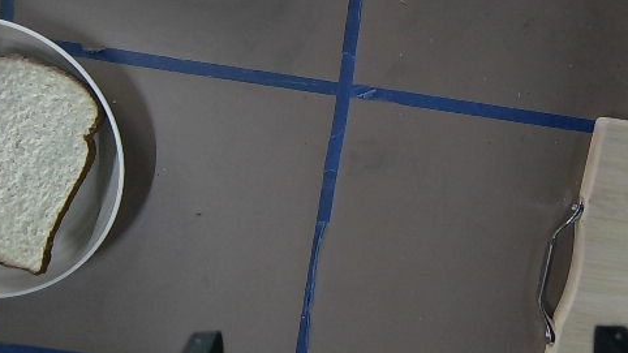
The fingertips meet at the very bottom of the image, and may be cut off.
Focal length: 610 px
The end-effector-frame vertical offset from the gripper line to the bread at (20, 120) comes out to 1.2in up.
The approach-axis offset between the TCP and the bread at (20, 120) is 10.2in.
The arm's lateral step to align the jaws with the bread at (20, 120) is 9.6in left.
